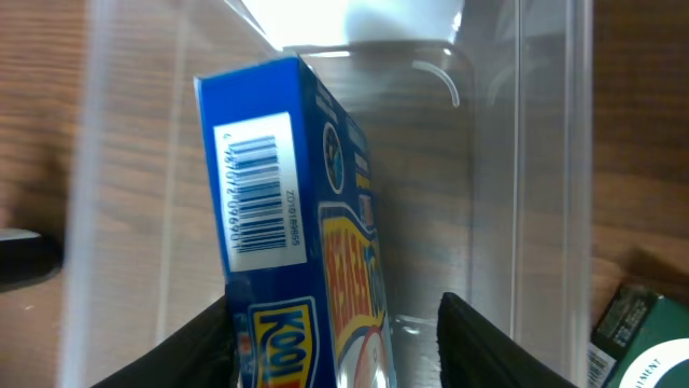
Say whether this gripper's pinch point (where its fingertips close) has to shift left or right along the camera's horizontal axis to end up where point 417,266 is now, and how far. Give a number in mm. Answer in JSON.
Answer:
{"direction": "right", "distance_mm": 39}

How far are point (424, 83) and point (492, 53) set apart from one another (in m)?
0.036

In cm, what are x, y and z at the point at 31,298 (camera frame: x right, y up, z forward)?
(-20.0, -6.8, 22.3)

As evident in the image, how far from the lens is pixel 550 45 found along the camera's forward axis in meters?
0.169

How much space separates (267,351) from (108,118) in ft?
0.700

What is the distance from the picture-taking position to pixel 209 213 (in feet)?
0.660

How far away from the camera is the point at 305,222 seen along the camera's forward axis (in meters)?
0.071

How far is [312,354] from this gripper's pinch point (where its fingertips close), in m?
0.026

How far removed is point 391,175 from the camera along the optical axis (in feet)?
0.595

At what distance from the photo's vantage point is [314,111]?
81mm

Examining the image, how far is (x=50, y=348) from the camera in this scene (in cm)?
21.9

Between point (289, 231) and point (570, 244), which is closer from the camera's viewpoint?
point (289, 231)

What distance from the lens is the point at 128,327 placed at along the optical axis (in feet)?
0.684

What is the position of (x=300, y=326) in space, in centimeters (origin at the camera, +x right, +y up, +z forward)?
(-0.8, -2.7, 7.0)

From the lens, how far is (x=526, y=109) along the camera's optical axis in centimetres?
17.0

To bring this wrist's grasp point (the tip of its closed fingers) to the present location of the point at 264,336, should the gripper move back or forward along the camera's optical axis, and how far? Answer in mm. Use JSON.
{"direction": "back", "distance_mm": 24}

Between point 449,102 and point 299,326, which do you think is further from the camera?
point 449,102

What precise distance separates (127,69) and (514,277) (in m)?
0.252

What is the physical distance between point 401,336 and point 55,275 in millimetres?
216

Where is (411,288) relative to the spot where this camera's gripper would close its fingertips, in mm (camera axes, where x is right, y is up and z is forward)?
(36, -14, 82)

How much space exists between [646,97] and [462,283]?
0.121 meters

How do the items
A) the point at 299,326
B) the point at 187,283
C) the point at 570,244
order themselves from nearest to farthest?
1. the point at 299,326
2. the point at 570,244
3. the point at 187,283

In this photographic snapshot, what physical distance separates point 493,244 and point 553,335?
5.0cm

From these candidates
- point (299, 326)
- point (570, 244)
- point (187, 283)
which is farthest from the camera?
point (187, 283)

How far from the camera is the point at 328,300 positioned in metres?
0.072

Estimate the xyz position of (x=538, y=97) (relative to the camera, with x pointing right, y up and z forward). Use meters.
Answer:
(0.096, 0.046, 0.169)

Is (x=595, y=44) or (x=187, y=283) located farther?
(x=187, y=283)
